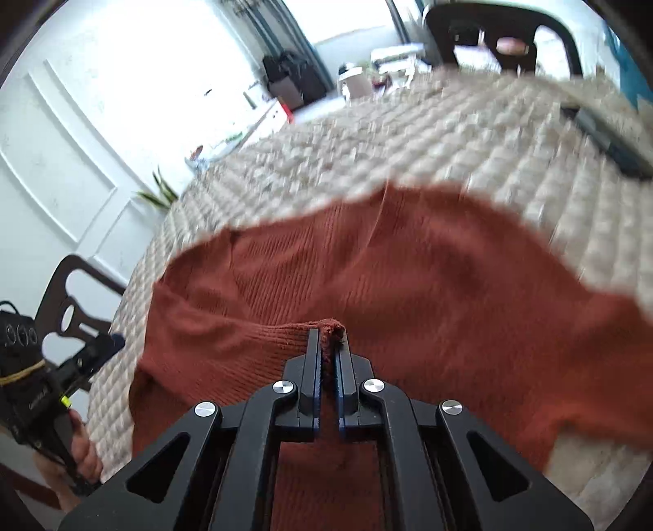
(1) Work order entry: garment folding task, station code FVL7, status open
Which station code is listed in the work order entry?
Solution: FVL7
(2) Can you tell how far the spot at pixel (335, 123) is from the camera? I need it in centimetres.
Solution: 35.6 centimetres.
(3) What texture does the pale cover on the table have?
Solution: It has a quilted, puffy texture.
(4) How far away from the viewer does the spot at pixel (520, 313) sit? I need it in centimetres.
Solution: 9.9 centimetres.
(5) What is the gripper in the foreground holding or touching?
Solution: A sleeve of the knit sweater
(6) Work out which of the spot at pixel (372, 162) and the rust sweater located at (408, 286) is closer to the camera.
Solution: The rust sweater located at (408, 286).
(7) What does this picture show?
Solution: A black gripper is at a rust-red knit sweater laid on a pale quilted cover, with dark chairs and a person's hand on another device nearby.
